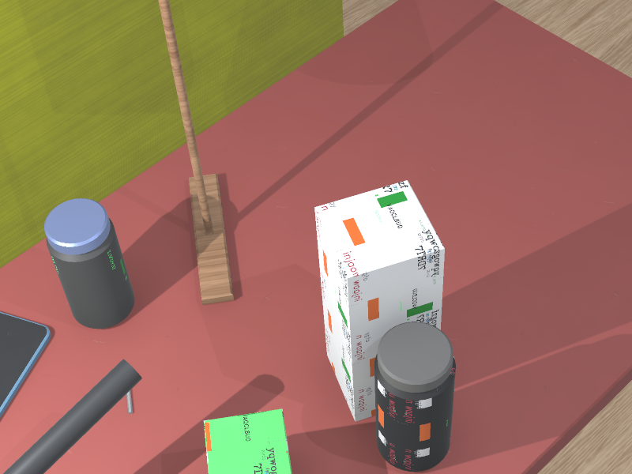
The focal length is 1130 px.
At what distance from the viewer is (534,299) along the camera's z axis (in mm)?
1061

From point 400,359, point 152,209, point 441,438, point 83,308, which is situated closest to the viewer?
point 400,359

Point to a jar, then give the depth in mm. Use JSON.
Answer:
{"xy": [89, 263], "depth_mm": 987}

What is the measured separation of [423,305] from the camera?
2.915 feet

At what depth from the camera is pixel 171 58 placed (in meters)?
0.941

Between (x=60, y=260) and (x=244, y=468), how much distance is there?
25.4cm

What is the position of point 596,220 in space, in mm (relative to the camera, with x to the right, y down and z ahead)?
(276, -17, 1118)

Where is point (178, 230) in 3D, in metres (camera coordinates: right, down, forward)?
(-0.138, -0.007, 1.140)

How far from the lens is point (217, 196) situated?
1.150 meters

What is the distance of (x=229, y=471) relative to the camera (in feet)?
2.885

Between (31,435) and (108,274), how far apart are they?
156mm

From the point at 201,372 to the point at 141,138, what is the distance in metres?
0.518

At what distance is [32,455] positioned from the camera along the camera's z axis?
2.829ft

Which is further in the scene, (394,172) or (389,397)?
(394,172)

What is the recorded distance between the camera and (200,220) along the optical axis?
44.52 inches

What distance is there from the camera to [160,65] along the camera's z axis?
1.416 m

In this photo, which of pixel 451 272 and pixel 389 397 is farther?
pixel 451 272

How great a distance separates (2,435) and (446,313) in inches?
16.35
